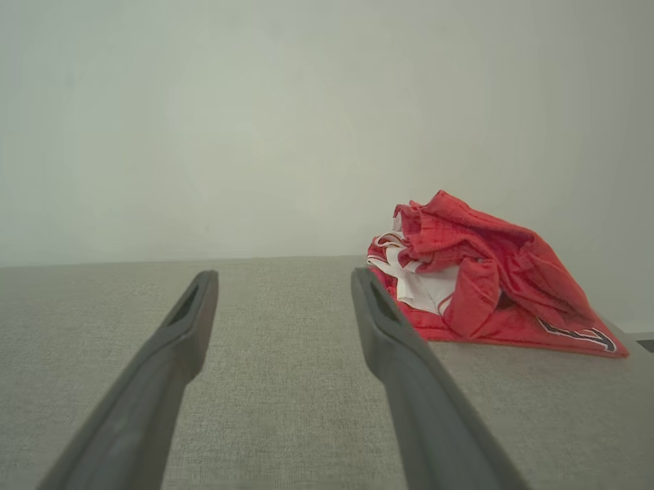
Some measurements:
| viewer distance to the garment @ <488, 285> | 27.2 cm |
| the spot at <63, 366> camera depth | 24.0 cm |
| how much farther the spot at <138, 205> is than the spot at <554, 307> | 29.8 cm |
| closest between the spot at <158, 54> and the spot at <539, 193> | the spot at <158, 54> |
